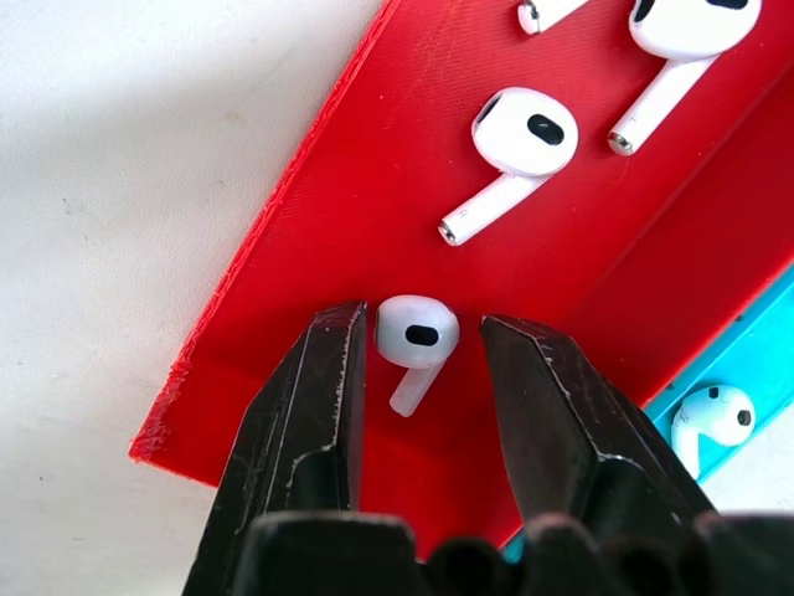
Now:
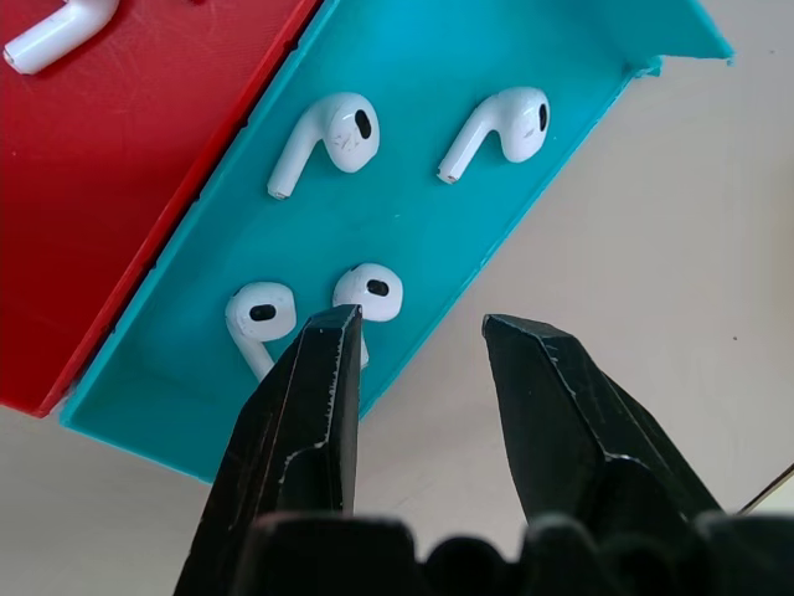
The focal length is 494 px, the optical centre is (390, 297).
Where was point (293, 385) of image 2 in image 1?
on the gripper
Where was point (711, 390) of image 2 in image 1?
out of view
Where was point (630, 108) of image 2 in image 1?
out of view
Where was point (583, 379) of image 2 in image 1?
on the gripper
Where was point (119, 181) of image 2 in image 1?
hidden
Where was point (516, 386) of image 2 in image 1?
on the gripper
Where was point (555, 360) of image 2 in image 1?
on the gripper
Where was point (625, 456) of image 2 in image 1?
on the gripper
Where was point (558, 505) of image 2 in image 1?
on the gripper
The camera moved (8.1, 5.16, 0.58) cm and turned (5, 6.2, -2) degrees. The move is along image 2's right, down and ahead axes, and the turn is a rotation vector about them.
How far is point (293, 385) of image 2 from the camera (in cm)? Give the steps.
Same point in image 1: it moves with the camera, so can't triangulate
Estimated depth ≈ 7.0 cm
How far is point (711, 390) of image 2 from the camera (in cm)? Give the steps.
Same point in image 1: out of view, so can't triangulate
Estimated depth ≈ 17.7 cm
